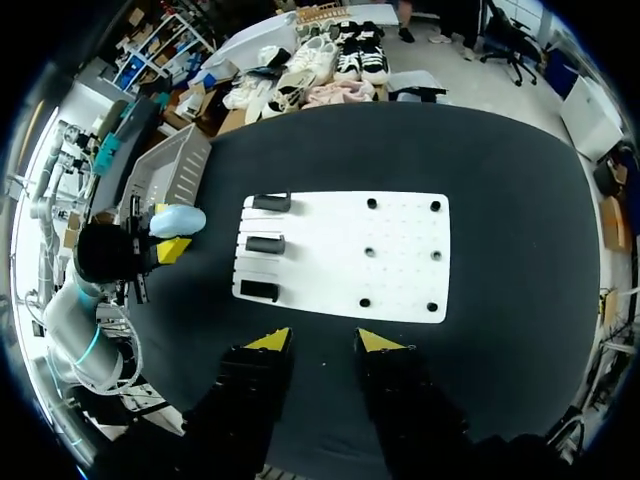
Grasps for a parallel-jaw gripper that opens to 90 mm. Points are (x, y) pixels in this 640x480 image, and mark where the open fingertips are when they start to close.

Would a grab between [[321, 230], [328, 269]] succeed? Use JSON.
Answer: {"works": false, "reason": "misses"}

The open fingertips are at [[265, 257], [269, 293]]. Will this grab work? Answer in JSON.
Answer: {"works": false, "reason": "misses"}

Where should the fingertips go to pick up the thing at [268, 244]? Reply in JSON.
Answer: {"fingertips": [[270, 262], [274, 232]]}

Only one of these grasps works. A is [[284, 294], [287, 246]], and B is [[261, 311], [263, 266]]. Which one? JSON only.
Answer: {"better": "B", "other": "finger_hits_object"}

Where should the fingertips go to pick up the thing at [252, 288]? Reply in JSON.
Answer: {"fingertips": [[262, 304], [265, 274]]}

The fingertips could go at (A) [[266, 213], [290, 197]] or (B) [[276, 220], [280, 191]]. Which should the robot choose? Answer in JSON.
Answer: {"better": "B", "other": "too_narrow"}

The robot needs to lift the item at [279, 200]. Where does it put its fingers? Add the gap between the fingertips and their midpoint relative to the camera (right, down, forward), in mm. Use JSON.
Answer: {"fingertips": [[274, 219], [279, 192]], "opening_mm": 42, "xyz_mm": [-68, -65, 292]}

